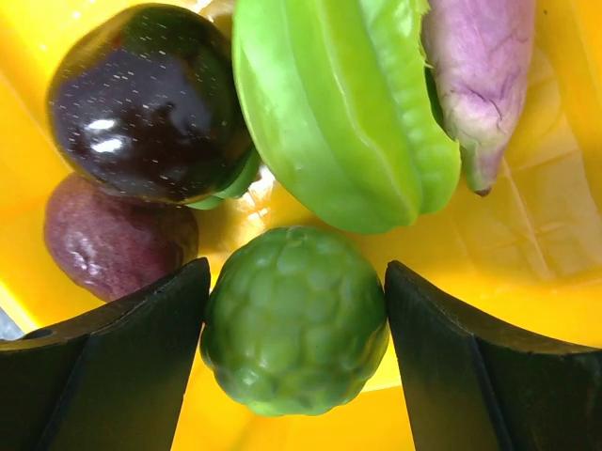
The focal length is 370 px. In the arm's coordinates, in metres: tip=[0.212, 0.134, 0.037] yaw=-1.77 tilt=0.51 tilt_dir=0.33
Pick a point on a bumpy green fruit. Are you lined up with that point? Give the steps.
Bumpy green fruit: at (295, 335)
Spot straight below the gripper: (295, 269)
Error right in the image ≈ 0.012 m
Error up in the image ≈ 0.000 m
Image right, in the arm's axes = (cos(yaw), sin(yaw)) = (cos(-1.77), sin(-1.77)) = (-0.198, -0.980)
Image up, in the arm's axes = (-sin(yaw), cos(yaw)) = (0.980, -0.198)
Move = error right × image right + error up × image up = 0.012 × (-0.198, -0.980) + 0.000 × (0.980, -0.198) = (-0.002, -0.012) m
Target = tip + move = (0.212, 0.134) + (-0.002, -0.012) = (0.210, 0.122) m
Distance to move = √((-0.002)² + (-0.012)²) = 0.012 m
Lined up (within 0.02 m)? 0.012 < 0.02, so yes
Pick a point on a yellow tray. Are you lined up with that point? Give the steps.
Yellow tray: at (517, 253)
Spot straight below the gripper: (295, 269)
Error right in the image ≈ 0.087 m
Error up in the image ≈ 0.003 m
Image right, in the arm's axes = (cos(yaw), sin(yaw)) = (cos(-1.77), sin(-1.77)) = (-0.198, -0.980)
Image up, in the arm's axes = (-sin(yaw), cos(yaw)) = (0.980, -0.198)
Move = error right × image right + error up × image up = 0.087 × (-0.198, -0.980) + 0.003 × (0.980, -0.198) = (-0.014, -0.086) m
Target = tip + move = (0.212, 0.134) + (-0.014, -0.086) = (0.198, 0.048) m
Distance to move = √((-0.014)² + (-0.086)²) = 0.087 m
Lined up (within 0.02 m)? 0.087 ≥ 0.02, so no
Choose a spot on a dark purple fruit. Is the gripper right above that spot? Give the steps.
Dark purple fruit: at (116, 244)
Spot straight below the gripper: (295, 269)
Error right in the image ≈ -0.063 m
Error up in the image ≈ 0.014 m
Image right, in the arm's axes = (cos(yaw), sin(yaw)) = (cos(-1.77), sin(-1.77)) = (-0.198, -0.980)
Image up, in the arm's axes = (-sin(yaw), cos(yaw)) = (0.980, -0.198)
Move = error right × image right + error up × image up = -0.063 × (-0.198, -0.980) + 0.014 × (0.980, -0.198) = (0.026, 0.059) m
Target = tip + move = (0.212, 0.134) + (0.026, 0.059) = (0.238, 0.193) m
Distance to move = √(0.026² + 0.059²) = 0.064 m
Lined up (within 0.02 m)? 0.064 ≥ 0.02, so no
